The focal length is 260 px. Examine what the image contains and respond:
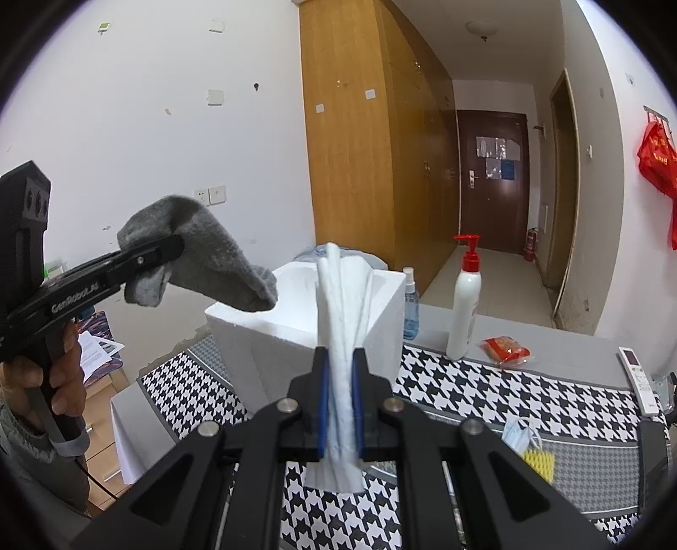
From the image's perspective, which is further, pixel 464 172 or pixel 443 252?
pixel 464 172

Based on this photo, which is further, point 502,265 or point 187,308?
point 502,265

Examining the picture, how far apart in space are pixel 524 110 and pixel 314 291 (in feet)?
12.940

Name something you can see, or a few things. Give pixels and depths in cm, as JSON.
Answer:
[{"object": "folded white cloth", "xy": [341, 338], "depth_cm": 10.6}, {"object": "houndstooth-covered table", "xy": [486, 389], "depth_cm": 31.6}, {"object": "foam box", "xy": [304, 313], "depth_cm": 39.3}, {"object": "wooden wardrobe", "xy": [363, 169], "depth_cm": 140.2}]

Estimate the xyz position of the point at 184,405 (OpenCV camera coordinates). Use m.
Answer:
(-0.243, 0.185, 0.323)

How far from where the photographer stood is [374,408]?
0.075 m

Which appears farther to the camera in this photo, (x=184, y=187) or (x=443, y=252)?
(x=443, y=252)

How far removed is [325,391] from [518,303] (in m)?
2.455

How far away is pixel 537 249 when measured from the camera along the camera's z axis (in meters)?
2.683

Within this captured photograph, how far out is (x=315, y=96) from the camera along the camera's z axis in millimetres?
1342

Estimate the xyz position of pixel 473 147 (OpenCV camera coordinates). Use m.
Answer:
(1.873, -1.968, 2.880)

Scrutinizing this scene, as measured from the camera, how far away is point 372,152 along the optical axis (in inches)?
52.04

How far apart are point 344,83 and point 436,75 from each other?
5.152 ft

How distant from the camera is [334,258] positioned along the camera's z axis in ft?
0.446

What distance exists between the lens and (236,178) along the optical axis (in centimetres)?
118.0

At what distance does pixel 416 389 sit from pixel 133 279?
35.9cm

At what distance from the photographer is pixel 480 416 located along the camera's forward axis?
276 mm

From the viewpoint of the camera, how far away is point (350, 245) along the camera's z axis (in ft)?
5.490
